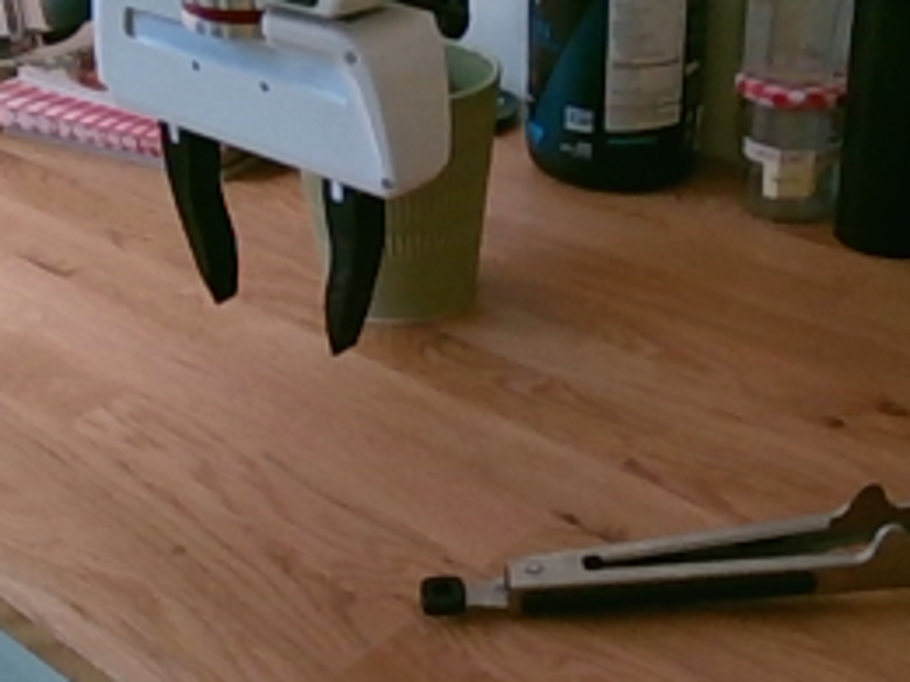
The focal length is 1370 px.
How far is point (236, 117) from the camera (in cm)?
62.5
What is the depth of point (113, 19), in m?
0.650
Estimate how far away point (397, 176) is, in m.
0.580
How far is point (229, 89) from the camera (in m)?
0.621
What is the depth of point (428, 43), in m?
0.574
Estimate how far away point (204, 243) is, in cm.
69.3
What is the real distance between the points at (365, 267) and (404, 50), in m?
0.121
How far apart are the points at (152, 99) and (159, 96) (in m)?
0.006
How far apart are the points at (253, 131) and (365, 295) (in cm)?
9.4
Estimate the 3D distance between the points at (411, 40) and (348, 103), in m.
0.038
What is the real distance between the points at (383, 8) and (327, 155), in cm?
7.0
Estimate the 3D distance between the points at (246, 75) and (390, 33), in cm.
8.6
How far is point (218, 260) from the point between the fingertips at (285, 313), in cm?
4.5
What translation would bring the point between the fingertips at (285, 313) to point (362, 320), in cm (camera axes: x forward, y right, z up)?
-2.5, 4.2, -0.5
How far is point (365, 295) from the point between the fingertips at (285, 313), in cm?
5.6
